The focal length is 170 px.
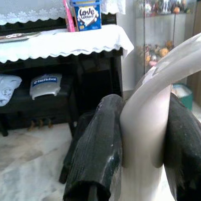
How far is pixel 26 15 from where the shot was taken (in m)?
1.077

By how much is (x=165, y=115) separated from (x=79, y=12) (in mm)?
980

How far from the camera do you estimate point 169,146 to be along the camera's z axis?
0.216 feet

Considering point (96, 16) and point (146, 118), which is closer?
point (146, 118)

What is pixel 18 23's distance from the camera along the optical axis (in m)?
1.101

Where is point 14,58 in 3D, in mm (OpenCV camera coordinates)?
(-461, -225, 926)

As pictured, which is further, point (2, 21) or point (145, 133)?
point (2, 21)

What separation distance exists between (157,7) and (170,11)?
0.100 m

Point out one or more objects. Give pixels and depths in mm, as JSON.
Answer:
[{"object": "carton", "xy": [85, 14], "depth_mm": 913}, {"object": "dustpan handle", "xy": [153, 109], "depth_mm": 60}]

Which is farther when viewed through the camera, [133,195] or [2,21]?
[2,21]

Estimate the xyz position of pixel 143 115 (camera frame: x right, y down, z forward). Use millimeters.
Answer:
(16, 5, 61)

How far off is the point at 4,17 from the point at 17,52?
0.351 metres

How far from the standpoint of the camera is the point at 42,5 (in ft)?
3.469

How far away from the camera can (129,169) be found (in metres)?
0.076

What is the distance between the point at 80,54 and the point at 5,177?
0.859 metres

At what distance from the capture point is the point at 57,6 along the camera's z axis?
106.0 centimetres

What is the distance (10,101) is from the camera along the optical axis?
0.959 m

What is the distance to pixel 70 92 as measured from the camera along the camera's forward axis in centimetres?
101.1
